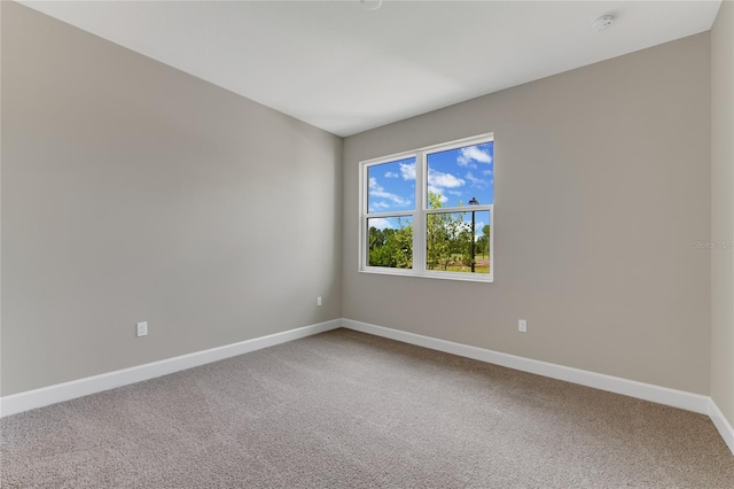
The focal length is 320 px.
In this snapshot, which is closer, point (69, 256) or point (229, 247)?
point (69, 256)

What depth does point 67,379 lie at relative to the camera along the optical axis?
231 centimetres

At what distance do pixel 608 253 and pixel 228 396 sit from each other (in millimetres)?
3163

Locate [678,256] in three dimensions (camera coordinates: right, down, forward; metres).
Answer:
(2.24, 0.09, 2.31)

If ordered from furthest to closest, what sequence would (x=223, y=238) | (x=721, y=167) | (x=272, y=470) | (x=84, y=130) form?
(x=223, y=238) → (x=84, y=130) → (x=721, y=167) → (x=272, y=470)

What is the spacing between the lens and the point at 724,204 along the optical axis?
196 centimetres

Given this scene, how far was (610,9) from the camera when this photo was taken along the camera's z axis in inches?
81.1

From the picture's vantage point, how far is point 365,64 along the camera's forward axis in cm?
273

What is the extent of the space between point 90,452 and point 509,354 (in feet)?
10.3

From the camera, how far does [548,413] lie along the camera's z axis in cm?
218

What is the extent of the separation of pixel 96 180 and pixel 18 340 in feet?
3.90

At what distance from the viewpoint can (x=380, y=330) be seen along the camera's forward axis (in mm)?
4086

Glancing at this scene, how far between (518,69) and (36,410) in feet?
14.5

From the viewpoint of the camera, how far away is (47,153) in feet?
7.34

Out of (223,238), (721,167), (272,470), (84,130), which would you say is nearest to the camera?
(272,470)

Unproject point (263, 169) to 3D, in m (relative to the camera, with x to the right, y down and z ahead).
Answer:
(-1.16, -0.84, 3.58)

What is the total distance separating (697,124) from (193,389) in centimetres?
418

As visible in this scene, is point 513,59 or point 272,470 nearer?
point 272,470

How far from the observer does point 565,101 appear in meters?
2.78

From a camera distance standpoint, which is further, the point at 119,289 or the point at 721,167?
the point at 119,289

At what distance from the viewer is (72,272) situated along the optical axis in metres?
2.34

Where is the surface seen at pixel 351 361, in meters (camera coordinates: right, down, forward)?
(-0.15, 1.16, 3.19)

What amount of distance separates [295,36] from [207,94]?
124cm
